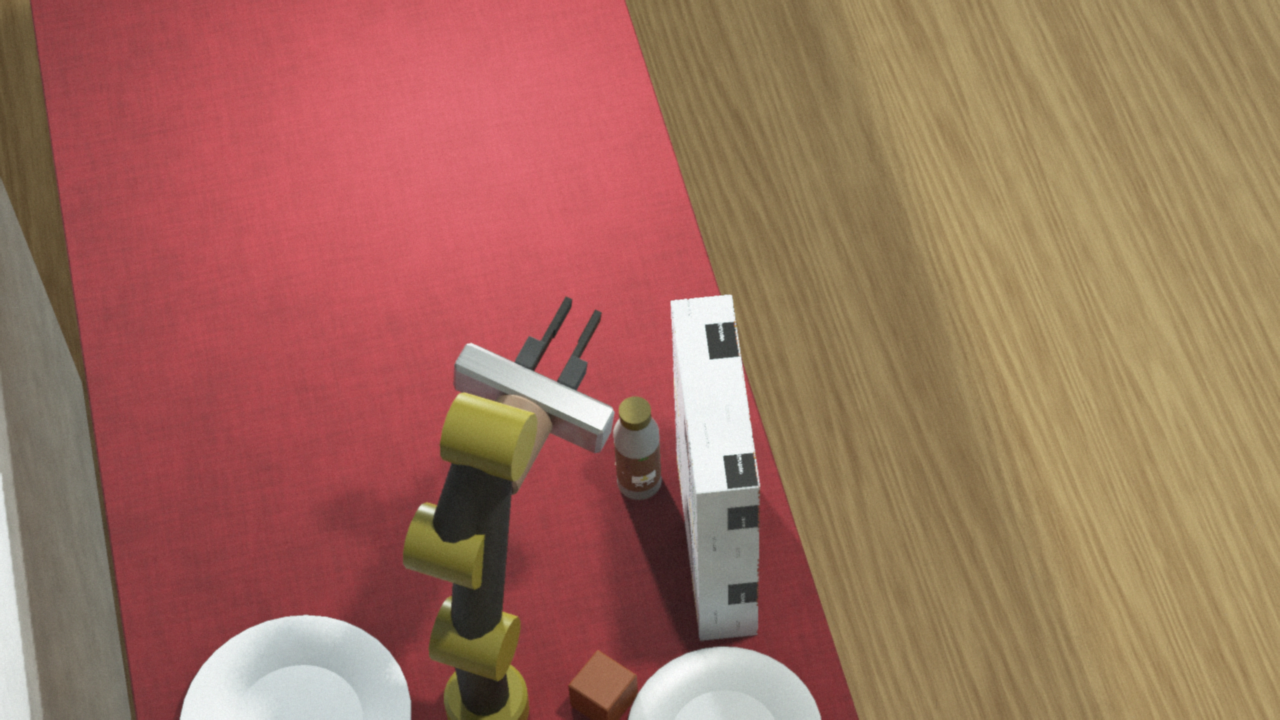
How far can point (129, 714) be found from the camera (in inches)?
126.21

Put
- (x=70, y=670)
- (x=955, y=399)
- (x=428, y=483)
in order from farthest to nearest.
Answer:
(x=955, y=399) → (x=70, y=670) → (x=428, y=483)

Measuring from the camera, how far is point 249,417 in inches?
98.73

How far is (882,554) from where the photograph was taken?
3.311 m

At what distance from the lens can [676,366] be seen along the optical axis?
226.5 cm

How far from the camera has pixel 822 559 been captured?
3.309 metres

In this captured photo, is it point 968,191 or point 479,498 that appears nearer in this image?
point 479,498

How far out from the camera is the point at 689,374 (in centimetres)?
219.6

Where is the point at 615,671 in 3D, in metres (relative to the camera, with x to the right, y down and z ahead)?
(-0.022, 0.283, 2.290)

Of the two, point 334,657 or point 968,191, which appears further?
point 968,191

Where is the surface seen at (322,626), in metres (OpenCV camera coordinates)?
(-0.297, 0.249, 2.358)

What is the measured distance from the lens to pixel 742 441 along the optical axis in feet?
7.075

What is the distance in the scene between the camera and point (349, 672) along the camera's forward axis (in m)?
2.340

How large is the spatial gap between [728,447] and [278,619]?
1.618ft

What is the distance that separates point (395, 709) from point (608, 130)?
0.710 m

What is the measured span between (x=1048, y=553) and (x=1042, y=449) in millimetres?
160

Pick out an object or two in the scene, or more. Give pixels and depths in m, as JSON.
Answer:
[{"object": "cube", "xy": [603, 689], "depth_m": 2.280}, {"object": "bottle", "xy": [637, 450], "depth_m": 2.366}]

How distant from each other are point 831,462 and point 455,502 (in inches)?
54.12
